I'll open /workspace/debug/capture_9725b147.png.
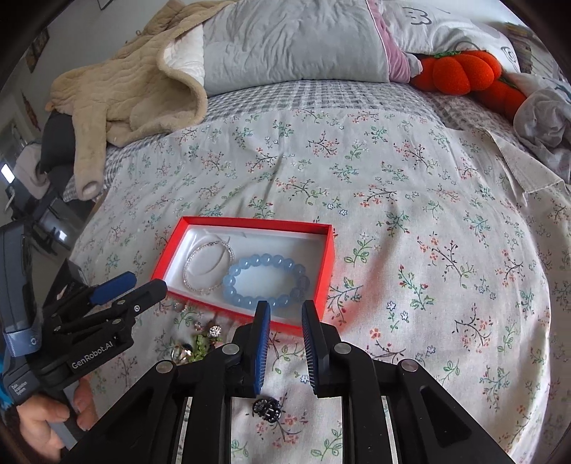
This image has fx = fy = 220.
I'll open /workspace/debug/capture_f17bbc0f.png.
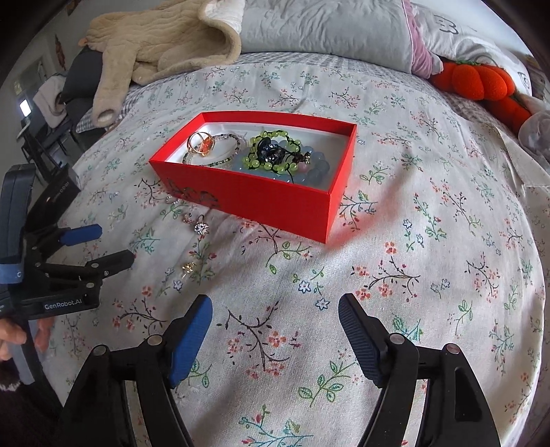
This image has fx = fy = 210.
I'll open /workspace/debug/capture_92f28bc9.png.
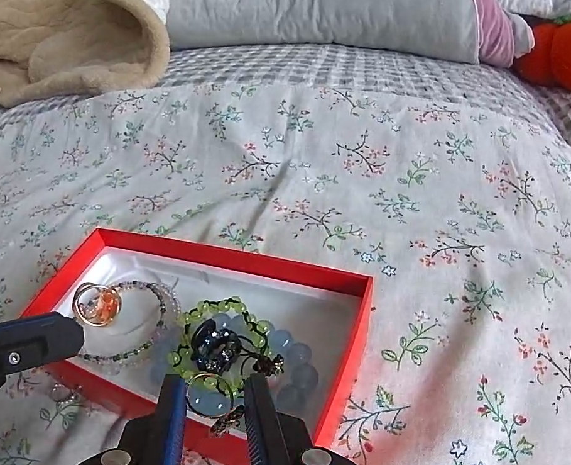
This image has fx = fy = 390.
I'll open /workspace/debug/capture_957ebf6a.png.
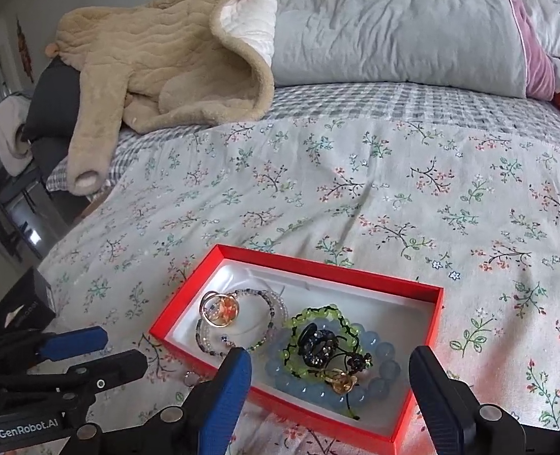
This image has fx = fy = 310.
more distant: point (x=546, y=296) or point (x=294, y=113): point (x=294, y=113)
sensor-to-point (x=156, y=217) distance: 43.1cm
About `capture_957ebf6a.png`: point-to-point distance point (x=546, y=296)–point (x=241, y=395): 23.4cm
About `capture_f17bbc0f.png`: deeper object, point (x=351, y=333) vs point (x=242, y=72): point (x=242, y=72)
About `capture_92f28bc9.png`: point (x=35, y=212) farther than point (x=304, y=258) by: 8.9cm
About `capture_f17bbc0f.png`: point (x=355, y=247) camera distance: 15.5cm
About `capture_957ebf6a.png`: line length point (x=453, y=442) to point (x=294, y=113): 51.4cm
